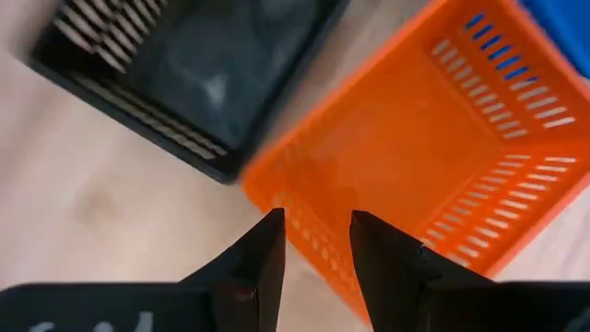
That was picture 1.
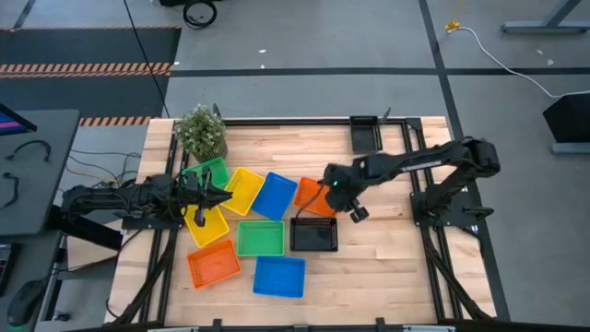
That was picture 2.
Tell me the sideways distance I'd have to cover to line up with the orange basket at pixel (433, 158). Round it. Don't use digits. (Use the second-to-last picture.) Right eight centimetres
